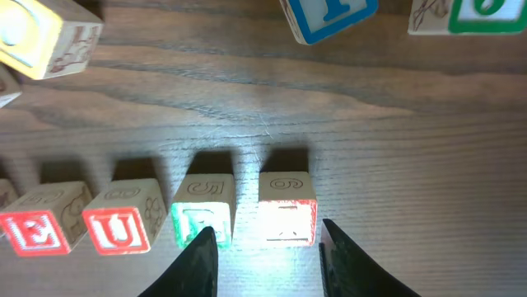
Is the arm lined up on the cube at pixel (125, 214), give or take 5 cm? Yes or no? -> No
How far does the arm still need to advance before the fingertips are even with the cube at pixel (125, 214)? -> 3.8 cm
